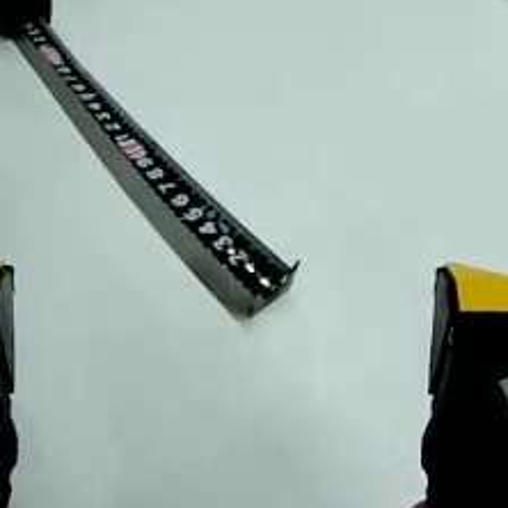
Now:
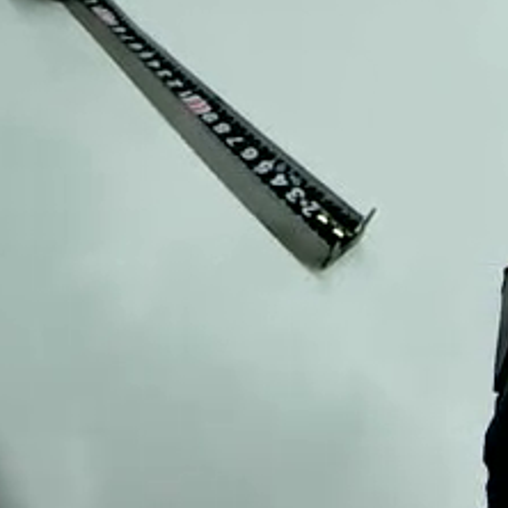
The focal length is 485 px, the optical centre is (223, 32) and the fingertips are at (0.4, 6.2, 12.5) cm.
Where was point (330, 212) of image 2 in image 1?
[257, 261]
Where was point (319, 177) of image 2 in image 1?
[246, 226]
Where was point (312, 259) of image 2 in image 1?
[237, 308]
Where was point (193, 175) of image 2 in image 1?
[127, 217]
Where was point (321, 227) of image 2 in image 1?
[247, 277]
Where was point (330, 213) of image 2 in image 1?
[257, 263]
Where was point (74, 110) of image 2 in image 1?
[20, 148]
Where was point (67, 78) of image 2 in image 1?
[14, 117]
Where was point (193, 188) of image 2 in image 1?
[126, 230]
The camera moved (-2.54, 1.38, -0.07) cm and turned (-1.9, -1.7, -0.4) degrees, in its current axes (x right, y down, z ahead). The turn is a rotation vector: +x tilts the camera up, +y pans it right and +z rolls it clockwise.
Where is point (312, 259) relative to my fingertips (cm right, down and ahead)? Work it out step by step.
In image 1: (237, 308)
Lens distortion: too large to triangulate
Depth by eye ≈ 18.4 cm
Right of the camera ≈ 3.7 cm
Down from the camera ≈ 9.4 cm
From the fingertips = (right, down, depth) − fingertips = (3.7, 9.4, 18.4) − (0.4, 6.2, 12.5) = (3.3, 3.2, 5.9) cm
If I closed now, would that point be between the fingertips? no
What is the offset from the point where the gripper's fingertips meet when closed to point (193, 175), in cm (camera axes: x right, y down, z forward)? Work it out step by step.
In image 1: (127, 217)
Lens distortion: too large to triangulate
Depth by eye ≈ 21.7 cm
Right of the camera ≈ -1.4 cm
Down from the camera ≈ 6.6 cm
From the fingertips = (right, down, depth) − fingertips = (-1.4, 6.6, 21.7) − (0.4, 6.2, 12.5) = (-1.8, 0.4, 9.2) cm
If I closed now, would that point be between the fingertips? no
